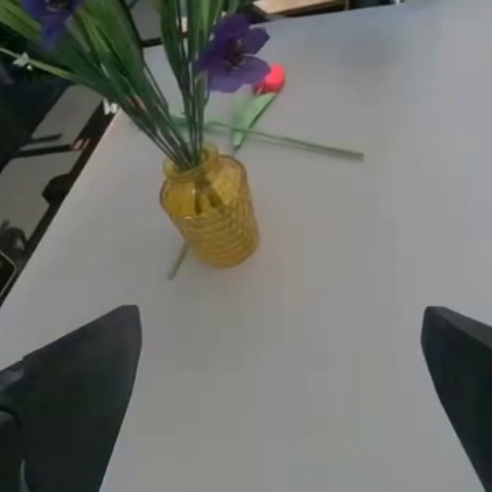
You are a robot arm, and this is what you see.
### After going 100 millimetres forward, am I still short of the yellow vase at column 207, row 192? Write 1 for yes and 0 for no.
1

### Which way should the end effector shift to line up with the yellow vase at column 207, row 192, left or right?
To bring the tool in line with the yellow vase at column 207, row 192, nudge it left.

